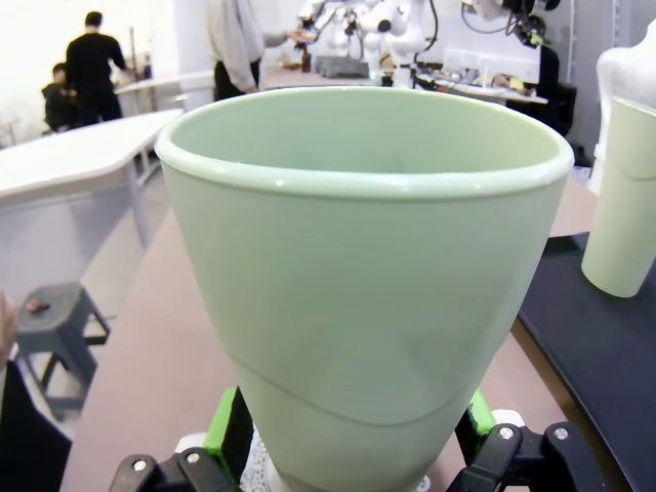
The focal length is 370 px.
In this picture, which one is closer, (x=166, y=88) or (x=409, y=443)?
(x=409, y=443)

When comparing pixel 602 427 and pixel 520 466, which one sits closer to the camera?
pixel 520 466

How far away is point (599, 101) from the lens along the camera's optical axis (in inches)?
103.87

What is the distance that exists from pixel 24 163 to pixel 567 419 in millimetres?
1188

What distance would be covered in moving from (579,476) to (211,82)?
3.42 metres

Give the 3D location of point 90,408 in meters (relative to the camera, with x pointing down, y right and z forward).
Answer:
(0.095, -0.144, 0.182)

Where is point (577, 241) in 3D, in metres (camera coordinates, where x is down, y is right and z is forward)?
(-0.011, 0.256, 0.322)

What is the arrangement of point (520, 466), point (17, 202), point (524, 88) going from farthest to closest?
point (524, 88), point (17, 202), point (520, 466)

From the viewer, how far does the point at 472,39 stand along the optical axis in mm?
1794

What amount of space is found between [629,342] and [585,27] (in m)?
3.81

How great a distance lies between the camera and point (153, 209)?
8.252ft

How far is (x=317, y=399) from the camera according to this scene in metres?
0.07

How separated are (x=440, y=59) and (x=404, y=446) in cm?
248.4

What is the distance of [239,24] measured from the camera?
1689 mm

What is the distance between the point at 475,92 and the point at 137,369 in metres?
2.10

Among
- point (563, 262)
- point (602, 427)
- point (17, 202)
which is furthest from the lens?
point (17, 202)

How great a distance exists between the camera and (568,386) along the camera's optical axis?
17.6 centimetres

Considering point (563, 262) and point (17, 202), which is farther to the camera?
point (17, 202)

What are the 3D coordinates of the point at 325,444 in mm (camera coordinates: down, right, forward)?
(45, 0, 80)

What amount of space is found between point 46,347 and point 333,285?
121.8cm

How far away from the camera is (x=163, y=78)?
282.7 centimetres

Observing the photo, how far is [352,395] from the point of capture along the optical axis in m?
0.07

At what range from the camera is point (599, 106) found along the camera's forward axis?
8.699 feet
